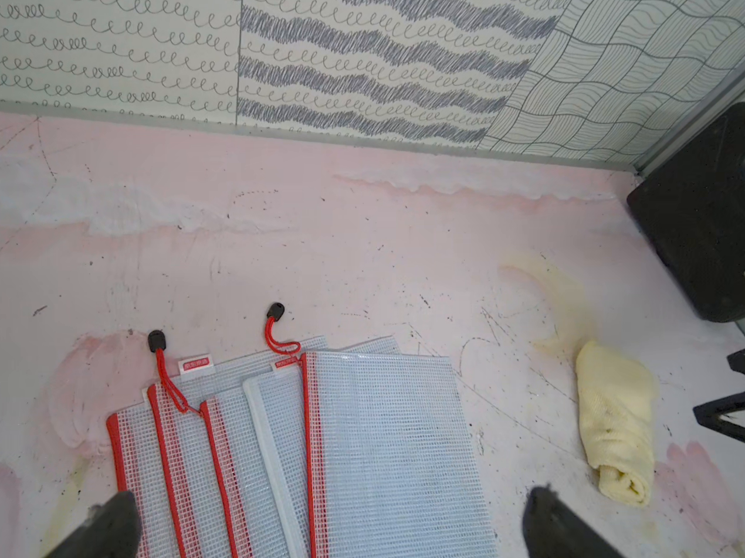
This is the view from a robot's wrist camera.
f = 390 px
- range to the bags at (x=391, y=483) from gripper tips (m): 0.30
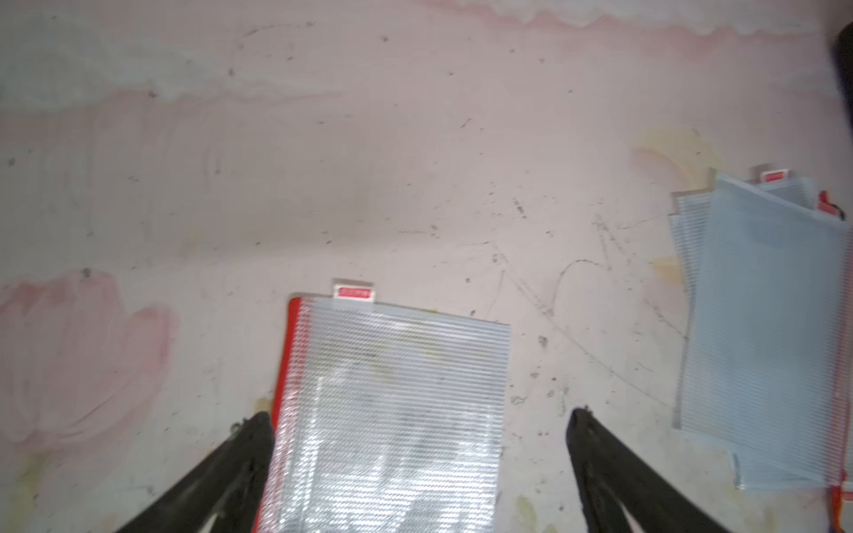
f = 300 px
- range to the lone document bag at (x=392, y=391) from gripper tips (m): 0.14
